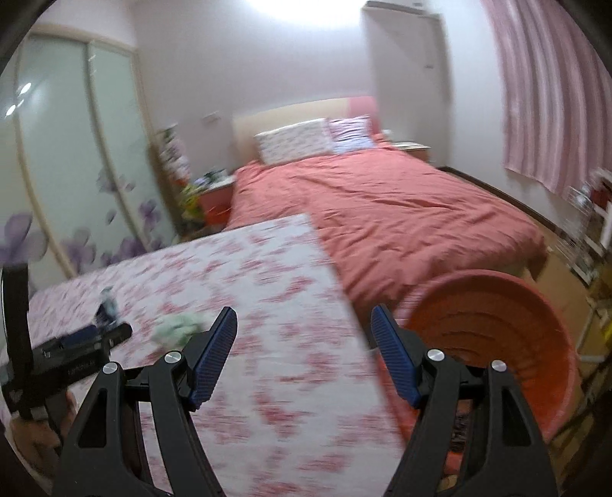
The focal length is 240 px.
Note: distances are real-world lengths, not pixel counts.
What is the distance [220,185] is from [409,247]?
5.796 feet

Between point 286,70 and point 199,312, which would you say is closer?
point 199,312

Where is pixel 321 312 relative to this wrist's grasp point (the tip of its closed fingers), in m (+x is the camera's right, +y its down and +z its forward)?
(0.018, 0.039, 0.146)

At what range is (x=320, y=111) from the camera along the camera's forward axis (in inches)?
79.77

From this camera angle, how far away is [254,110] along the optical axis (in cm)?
198.8

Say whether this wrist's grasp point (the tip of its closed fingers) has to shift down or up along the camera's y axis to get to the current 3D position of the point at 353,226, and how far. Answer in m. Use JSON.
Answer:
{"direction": "up", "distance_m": 0.130}

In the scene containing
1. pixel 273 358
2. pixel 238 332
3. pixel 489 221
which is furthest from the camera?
pixel 489 221

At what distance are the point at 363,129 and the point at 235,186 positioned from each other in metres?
1.360

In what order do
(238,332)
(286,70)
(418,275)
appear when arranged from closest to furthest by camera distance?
(238,332) < (418,275) < (286,70)

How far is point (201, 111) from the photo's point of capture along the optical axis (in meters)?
1.880

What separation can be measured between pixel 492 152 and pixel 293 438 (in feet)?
9.541

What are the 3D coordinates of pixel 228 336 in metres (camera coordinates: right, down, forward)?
(-0.036, 0.041, 0.102)

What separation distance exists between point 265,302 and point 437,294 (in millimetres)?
235

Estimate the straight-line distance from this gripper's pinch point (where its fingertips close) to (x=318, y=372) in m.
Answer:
0.118

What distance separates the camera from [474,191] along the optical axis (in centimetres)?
104.8

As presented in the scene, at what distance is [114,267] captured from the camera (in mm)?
482

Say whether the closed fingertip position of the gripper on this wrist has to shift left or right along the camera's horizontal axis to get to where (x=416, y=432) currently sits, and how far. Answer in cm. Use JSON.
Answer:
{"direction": "right", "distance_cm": 2.9}

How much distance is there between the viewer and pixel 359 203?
1119 millimetres

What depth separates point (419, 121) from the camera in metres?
2.281

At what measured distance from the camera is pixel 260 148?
1.992m

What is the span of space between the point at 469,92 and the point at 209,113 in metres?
2.856

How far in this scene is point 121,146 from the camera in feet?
4.447

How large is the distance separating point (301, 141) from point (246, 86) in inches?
32.46

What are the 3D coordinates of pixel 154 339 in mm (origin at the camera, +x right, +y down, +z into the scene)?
(-192, 114, 241)

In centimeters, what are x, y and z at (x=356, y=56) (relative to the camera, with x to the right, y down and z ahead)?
(53.8, -202.8, 181.9)

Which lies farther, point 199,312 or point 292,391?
point 199,312

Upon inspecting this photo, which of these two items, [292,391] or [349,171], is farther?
[349,171]
